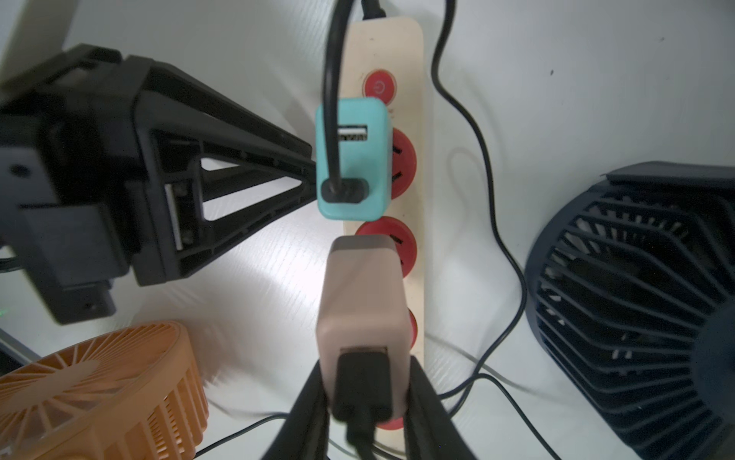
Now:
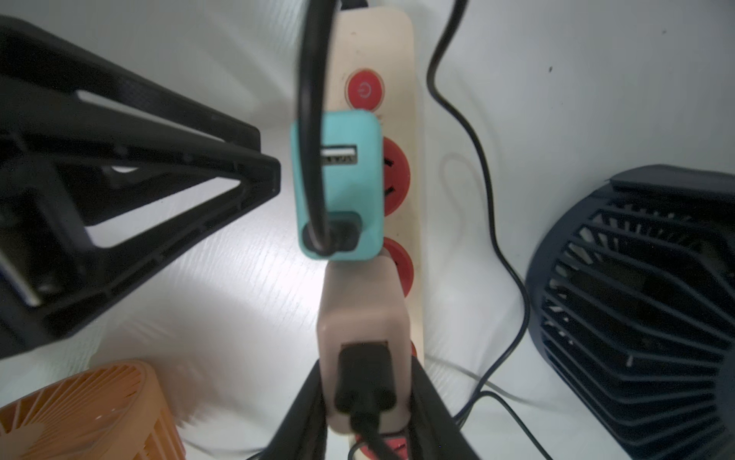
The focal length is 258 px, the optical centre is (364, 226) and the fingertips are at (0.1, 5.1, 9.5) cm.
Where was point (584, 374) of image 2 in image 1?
[578, 357]
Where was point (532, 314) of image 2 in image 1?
[529, 299]
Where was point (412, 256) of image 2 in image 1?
[416, 236]
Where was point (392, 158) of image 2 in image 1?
[401, 146]
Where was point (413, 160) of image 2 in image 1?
[420, 149]
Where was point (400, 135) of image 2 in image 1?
[408, 127]
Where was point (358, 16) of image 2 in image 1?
[376, 24]
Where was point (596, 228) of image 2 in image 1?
[591, 218]
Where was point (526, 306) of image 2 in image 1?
[524, 292]
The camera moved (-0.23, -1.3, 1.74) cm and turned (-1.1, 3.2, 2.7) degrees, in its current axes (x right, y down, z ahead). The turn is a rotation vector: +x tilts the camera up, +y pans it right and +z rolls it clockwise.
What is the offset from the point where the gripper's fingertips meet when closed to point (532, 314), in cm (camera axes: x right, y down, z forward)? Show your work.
In image 1: (529, 299)
Lens distortion: small
Corrected for the turn = (529, 299) rotated by (1.1, -3.2, -2.7) degrees = (512, 284)
Shift in y = 284 - 314 = -30 px
Pixels from centre = 284 - 226 = 58 px
Depth = (focal length × move down - pixels from centre × move ahead) / shift = (258 × (-1.3) - 58 × 1.74) / (-30) = (-335.4 - 100.92) / (-30) = -436.32 / (-30) = 14.5 cm
Right of the camera ≈ 9.5 cm
Down from the camera ≈ 4.6 cm
Offset = (right, down, depth) - fingertips = (9.5, 4.6, 14.5) - (0.1, 5.1, 9.5) = (9.4, -0.5, 5.0) cm
Is that point where the fingertips would close? no
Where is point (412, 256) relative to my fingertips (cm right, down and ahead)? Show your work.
In image 1: (416, 236)
Lens distortion: small
Corrected for the turn = (416, 236) rotated by (1.1, -3.2, -2.7) degrees = (401, 229)
Shift in y = 229 - 256 = -27 px
Pixels from centre = 229 - 226 = 3 px
Depth = (focal length × move down - pixels from centre × move ahead) / shift = (258 × (-1.3) - 3 × 1.74) / (-27) = (-335.4 - 5.22) / (-27) = -340.62 / (-27) = 12.6 cm
Right of the camera = (x - centre x) × depth / focal length = (412 - 364) × 12.6 / 258 = 2.3 cm
Down from the camera = (y - centre y) × depth / focal length = (256 - 226) × 12.6 / 258 = 1.5 cm
Offset = (right, down, depth) - fingertips = (2.3, 1.5, 12.6) - (0.1, 5.1, 9.5) = (2.2, -3.6, 3.1) cm
Is that point where the fingertips would close? no
